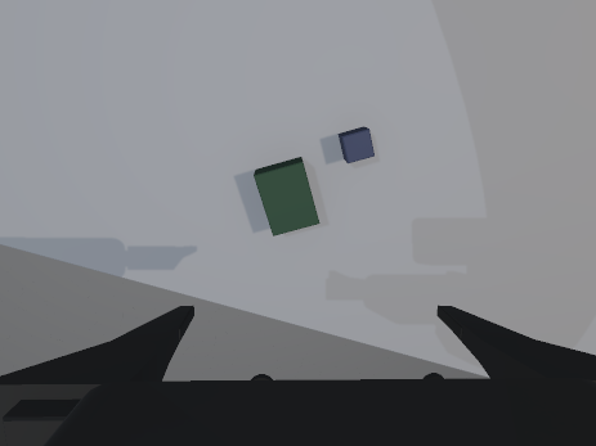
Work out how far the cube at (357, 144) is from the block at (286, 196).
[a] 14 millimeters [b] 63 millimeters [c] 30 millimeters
[b]
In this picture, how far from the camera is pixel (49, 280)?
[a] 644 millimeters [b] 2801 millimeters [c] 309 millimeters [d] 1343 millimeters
[d]
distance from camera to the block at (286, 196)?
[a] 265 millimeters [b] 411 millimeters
[a]
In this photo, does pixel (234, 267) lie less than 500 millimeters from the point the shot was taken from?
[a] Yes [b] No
[a]
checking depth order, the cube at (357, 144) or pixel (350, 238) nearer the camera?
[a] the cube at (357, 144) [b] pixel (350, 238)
[a]
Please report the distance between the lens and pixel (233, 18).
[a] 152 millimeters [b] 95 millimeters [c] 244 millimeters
[c]
